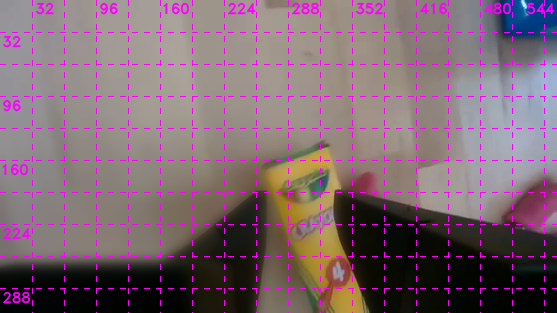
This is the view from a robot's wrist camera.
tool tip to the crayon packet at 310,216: 3.4 cm.
